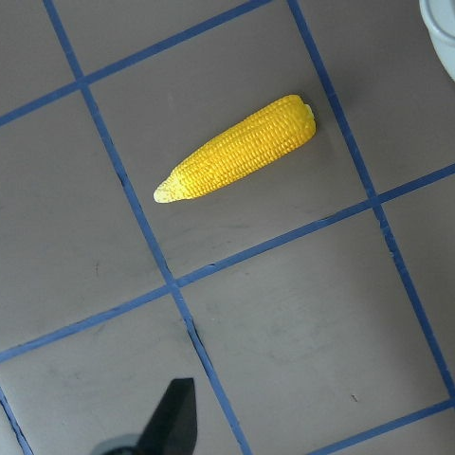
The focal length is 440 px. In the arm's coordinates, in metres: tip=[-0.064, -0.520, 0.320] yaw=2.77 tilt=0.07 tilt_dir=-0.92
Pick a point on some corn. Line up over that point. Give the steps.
Corn: at (282, 127)
Spot straight below the gripper: (319, 260)
Gap right in the picture: about -0.037 m
Gap up in the picture: about 0.136 m
Picture right, in the arm's axes = (cos(yaw), sin(yaw)) = (cos(2.77), sin(2.77)) = (-0.932, 0.363)
Picture up, in the arm's axes = (-sin(yaw), cos(yaw)) = (-0.363, -0.932)
Move = gap right * picture right + gap up * picture up = -0.037 * (-0.932, 0.363) + 0.136 * (-0.363, -0.932) = (-0.015, -0.140) m
Goal = tip + move = (-0.064, -0.520) + (-0.015, -0.140) = (-0.079, -0.660) m
Length of the move = sqrt((-0.015)^2 + (-0.140)^2) = 0.141 m
Lined up to begin with (within 0.02 m)? 0.141 >= 0.02, so no
